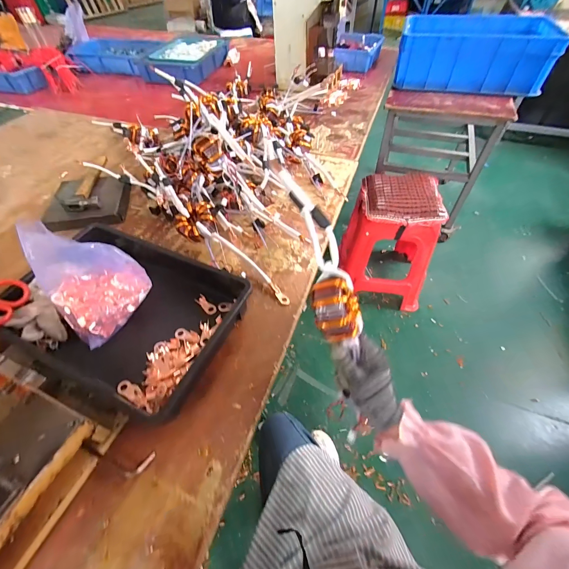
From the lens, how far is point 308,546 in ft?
1.435

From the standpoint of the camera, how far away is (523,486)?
32.4 cm

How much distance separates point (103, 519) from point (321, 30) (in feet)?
4.428

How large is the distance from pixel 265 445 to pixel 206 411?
0.272 meters

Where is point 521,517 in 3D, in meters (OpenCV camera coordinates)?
(0.245, 0.240, 0.294)

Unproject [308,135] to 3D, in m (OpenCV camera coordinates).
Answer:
(0.061, -0.384, 0.736)

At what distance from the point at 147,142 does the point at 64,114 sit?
0.517 meters

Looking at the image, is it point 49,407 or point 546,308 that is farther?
point 546,308

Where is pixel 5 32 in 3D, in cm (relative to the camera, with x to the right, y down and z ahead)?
(-127.8, -115.4, 130.5)

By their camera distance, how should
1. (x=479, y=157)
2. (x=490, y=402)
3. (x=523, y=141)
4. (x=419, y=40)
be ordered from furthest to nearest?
(x=523, y=141) → (x=479, y=157) → (x=419, y=40) → (x=490, y=402)

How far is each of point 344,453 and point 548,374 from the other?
779 millimetres

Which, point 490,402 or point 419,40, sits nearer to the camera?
point 490,402

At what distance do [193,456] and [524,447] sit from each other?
113.6 cm

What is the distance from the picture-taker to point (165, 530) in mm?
334

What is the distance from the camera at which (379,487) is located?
0.871m

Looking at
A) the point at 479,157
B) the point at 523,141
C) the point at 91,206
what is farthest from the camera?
the point at 523,141

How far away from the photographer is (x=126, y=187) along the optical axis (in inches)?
27.48

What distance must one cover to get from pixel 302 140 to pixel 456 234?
43.79 inches

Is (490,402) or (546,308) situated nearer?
(490,402)

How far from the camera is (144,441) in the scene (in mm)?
388

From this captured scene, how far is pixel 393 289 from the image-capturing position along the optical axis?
1219mm

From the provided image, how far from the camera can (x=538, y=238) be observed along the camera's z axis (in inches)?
55.47

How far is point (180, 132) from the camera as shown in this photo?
29.64 inches
